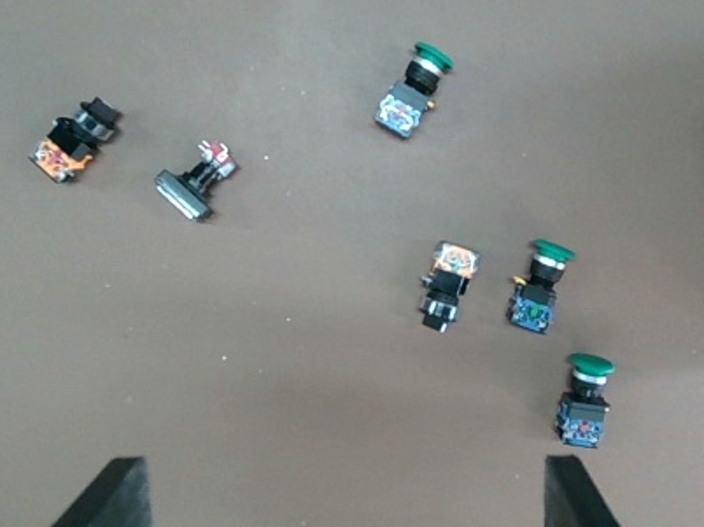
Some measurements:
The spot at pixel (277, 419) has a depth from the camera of 0.63 m.
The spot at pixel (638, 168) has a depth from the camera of 0.60 m.
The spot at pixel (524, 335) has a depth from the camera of 0.62 m.
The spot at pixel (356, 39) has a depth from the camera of 0.59 m.
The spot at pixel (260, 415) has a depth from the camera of 0.63 m.
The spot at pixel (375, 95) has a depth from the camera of 0.60 m.
